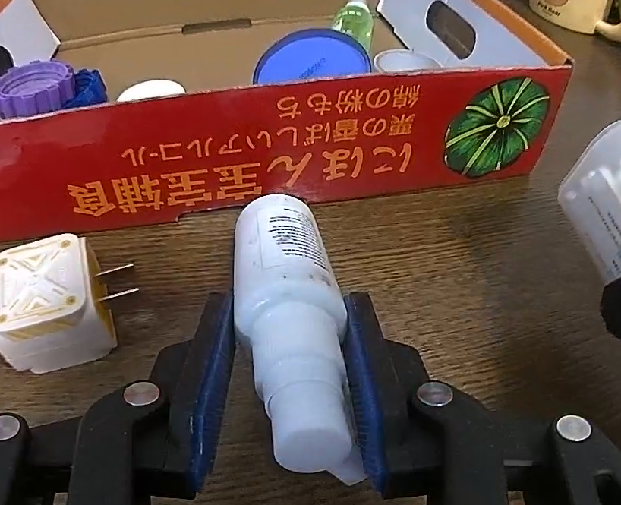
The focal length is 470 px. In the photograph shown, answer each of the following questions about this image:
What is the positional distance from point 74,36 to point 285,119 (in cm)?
26.9

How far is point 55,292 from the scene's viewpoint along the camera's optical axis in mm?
144

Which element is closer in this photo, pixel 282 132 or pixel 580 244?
pixel 282 132

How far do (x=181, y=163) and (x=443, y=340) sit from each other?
0.410ft

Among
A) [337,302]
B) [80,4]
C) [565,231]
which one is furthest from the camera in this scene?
[80,4]

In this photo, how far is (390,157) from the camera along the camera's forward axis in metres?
0.204

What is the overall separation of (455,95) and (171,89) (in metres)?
0.161

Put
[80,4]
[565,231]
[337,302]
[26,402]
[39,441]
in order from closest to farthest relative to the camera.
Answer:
[39,441] → [337,302] → [26,402] → [565,231] → [80,4]

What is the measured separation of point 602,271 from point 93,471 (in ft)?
0.458

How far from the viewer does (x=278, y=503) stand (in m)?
0.135

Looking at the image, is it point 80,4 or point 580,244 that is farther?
point 80,4

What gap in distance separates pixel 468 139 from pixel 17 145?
19.7cm

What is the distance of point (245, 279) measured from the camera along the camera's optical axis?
116 millimetres

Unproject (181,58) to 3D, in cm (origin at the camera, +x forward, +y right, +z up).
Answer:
(31.4, -9.6, 14.1)

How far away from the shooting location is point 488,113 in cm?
19.5

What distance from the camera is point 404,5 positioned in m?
0.328

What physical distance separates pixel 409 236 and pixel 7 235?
190mm

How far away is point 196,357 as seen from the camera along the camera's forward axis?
94 mm

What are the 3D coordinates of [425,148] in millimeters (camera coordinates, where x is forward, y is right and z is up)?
(204, 52, 46)

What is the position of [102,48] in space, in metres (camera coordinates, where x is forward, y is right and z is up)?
(0.325, -0.169, 0.161)

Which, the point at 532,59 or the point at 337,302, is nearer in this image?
the point at 337,302

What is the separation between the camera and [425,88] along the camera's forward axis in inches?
6.95

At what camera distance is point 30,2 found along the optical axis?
0.281 m
